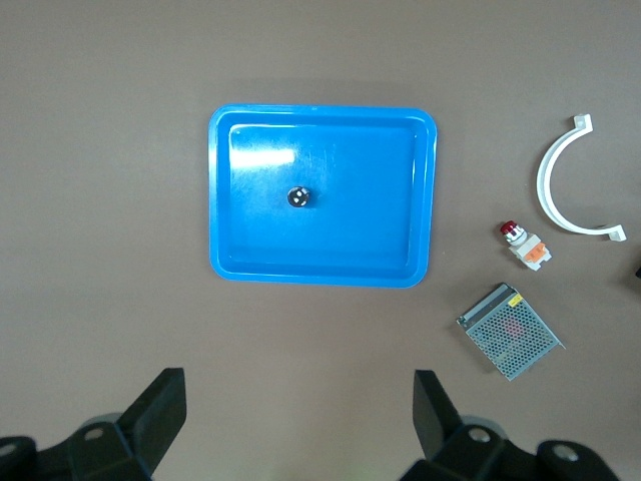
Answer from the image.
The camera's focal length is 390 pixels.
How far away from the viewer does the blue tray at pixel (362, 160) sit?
0.595 metres
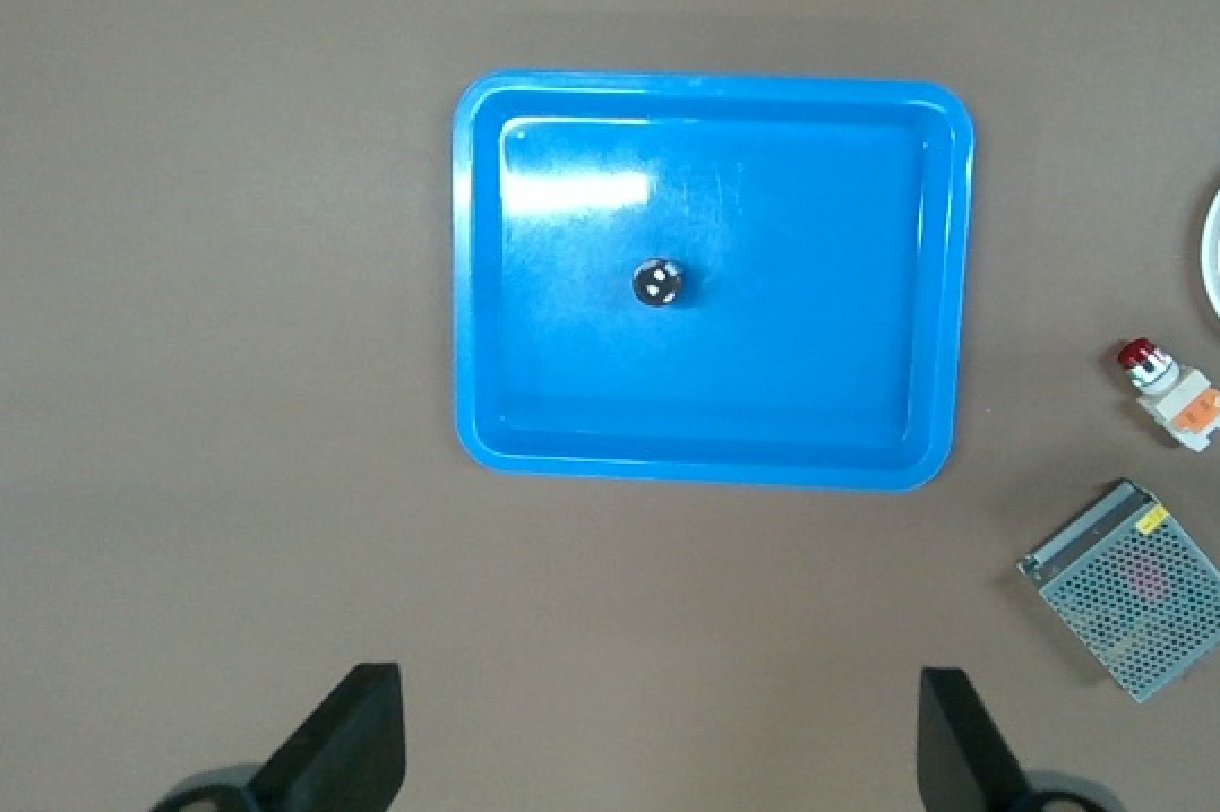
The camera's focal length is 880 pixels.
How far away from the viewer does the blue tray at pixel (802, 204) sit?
0.590 metres
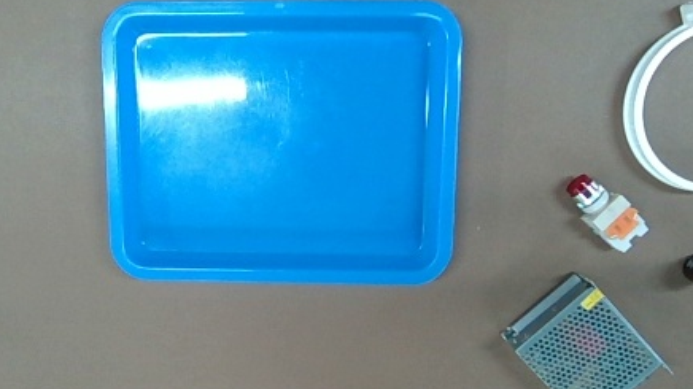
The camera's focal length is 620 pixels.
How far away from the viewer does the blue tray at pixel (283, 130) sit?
0.607 metres
